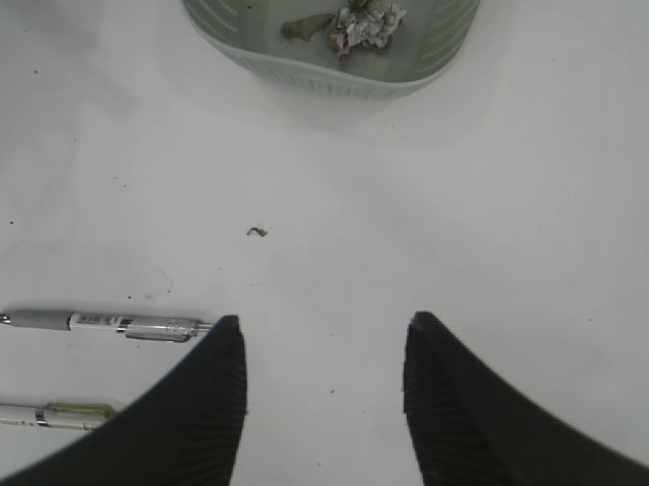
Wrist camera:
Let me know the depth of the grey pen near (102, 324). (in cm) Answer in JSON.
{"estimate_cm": 33.0}
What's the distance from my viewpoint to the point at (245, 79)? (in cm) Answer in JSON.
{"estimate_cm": 33.9}
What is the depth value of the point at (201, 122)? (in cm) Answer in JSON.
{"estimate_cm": 34.0}
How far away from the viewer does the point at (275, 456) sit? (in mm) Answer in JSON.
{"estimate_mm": 343}
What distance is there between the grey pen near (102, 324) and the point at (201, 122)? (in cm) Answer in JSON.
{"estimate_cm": 15.0}
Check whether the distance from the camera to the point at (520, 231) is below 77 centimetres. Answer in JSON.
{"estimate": true}
